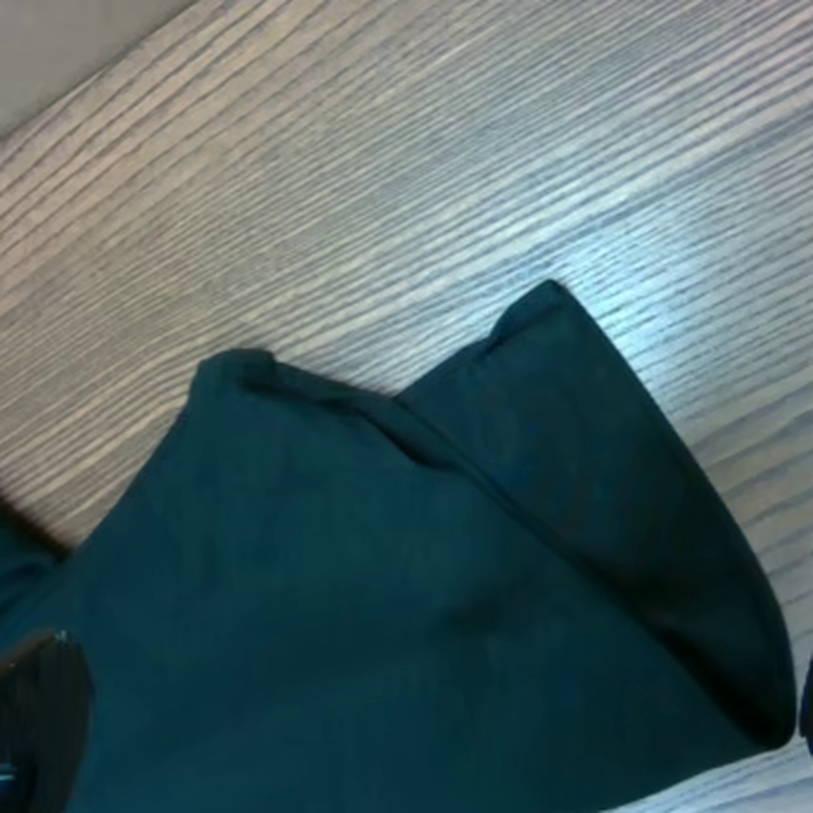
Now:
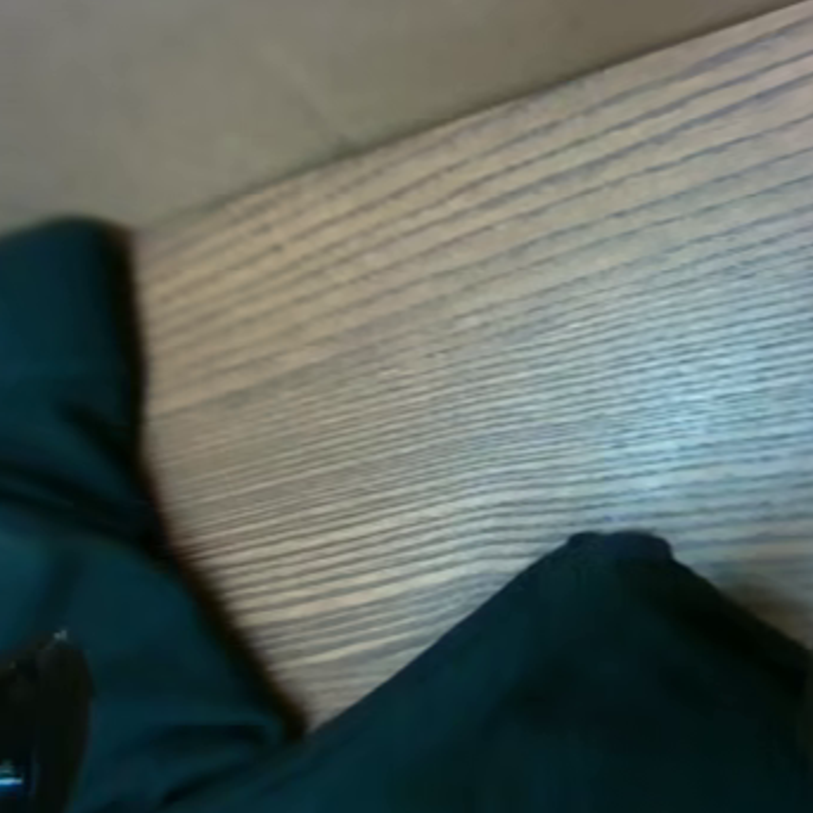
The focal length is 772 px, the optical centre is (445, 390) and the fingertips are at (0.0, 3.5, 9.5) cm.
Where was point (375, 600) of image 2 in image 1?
[105, 456]
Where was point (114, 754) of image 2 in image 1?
out of view
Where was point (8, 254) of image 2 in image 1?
out of view
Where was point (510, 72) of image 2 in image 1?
[89, 49]
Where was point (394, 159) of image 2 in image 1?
[29, 137]
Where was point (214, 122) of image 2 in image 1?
out of view
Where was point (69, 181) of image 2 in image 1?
out of view
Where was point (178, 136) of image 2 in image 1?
out of view
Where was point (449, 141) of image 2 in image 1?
[64, 112]
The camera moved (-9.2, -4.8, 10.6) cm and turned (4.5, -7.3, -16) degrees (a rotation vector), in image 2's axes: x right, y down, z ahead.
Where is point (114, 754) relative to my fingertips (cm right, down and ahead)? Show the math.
Match in image 1: out of view, so can't triangulate
Depth ≈ 24.3 cm
Right of the camera ≈ -10.5 cm
Down from the camera ≈ 11.6 cm
From the fingertips = (right, down, depth) - fingertips = (-10.5, 11.6, 24.3) - (0.0, 3.5, 9.5) = (-10.5, 8.1, 14.8) cm
Would closing now pinch that exact spot? no
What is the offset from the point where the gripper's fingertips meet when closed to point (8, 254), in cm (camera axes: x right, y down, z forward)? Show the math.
Match in image 1: out of view, so can't triangulate
Depth ≈ 28.5 cm
Right of the camera ≈ -16.3 cm
Down from the camera ≈ -5.0 cm
From the fingertips = (right, down, depth) - fingertips = (-16.3, -5.0, 28.5) - (0.0, 3.5, 9.5) = (-16.3, -8.5, 19.0) cm
Would closing now pinch that exact spot? no
